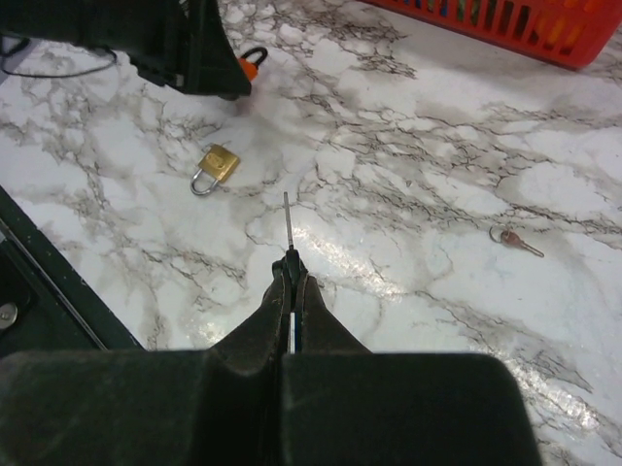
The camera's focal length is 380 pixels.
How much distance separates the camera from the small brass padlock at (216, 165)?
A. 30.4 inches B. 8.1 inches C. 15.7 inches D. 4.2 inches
C. 15.7 inches
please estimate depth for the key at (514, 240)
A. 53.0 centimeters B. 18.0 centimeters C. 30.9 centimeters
C. 30.9 centimeters
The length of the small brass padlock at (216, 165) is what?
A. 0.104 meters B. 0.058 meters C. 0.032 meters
B. 0.058 meters
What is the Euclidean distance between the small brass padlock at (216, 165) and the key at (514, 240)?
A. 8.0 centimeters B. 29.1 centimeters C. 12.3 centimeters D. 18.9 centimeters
B. 29.1 centimeters
